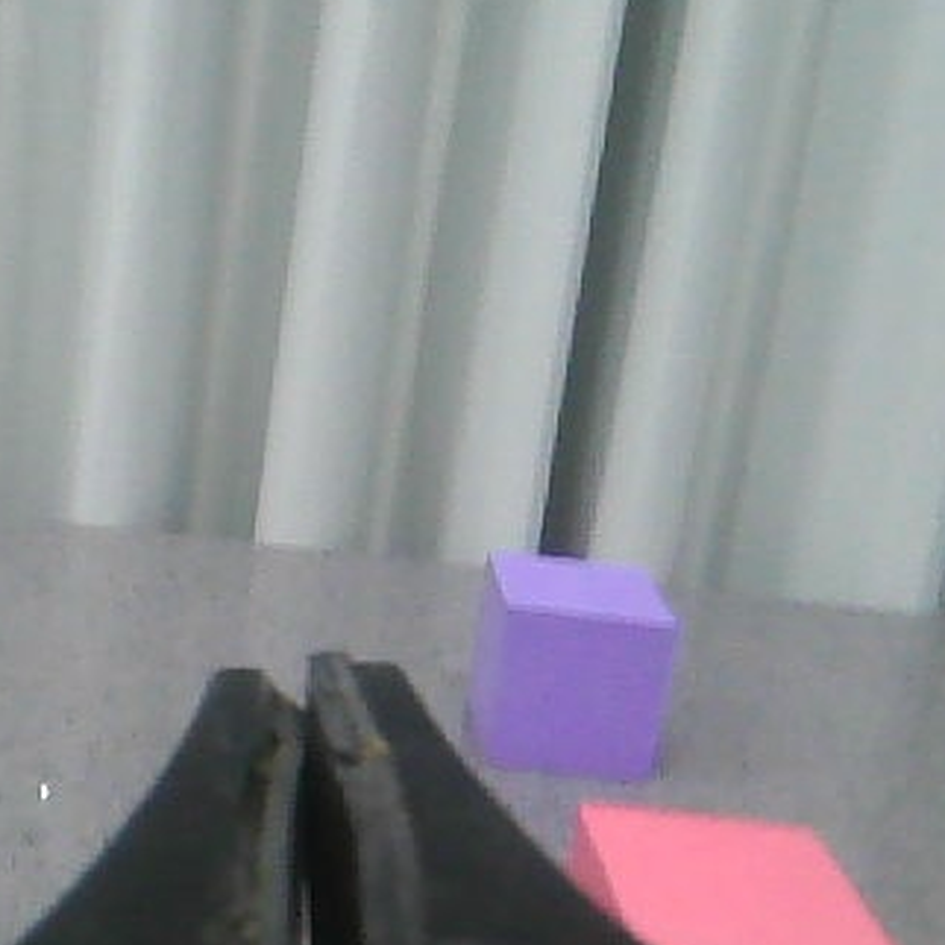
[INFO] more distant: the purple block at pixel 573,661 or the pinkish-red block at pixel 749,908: the purple block
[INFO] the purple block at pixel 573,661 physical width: 0.067 metres
